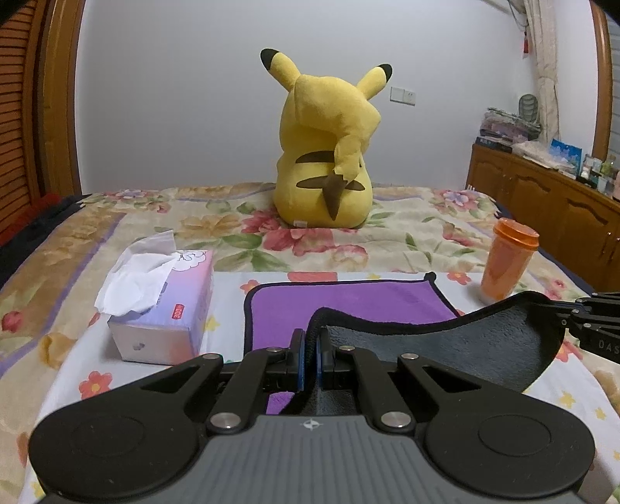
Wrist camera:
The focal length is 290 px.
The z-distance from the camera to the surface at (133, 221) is 58.7cm.
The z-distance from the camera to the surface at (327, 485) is 4.0cm.
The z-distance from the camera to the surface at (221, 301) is 37.3cm.
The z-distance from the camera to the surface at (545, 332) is 19.4cm.
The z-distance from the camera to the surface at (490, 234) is 76.4cm.
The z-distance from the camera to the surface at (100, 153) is 128.0cm.
